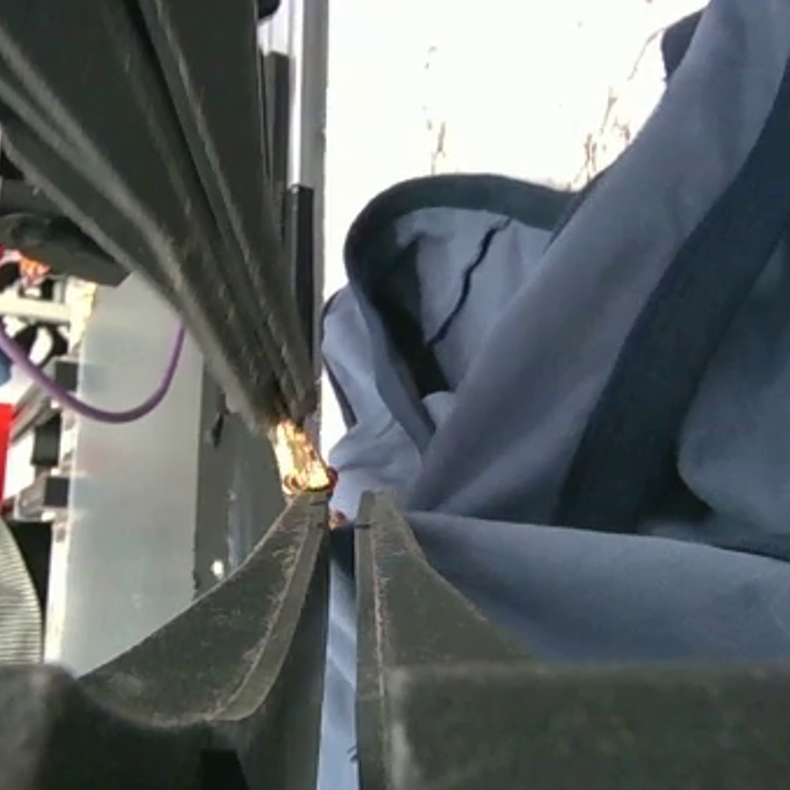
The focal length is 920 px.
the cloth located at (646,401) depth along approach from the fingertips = 25 mm
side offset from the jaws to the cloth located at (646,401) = right 55 mm
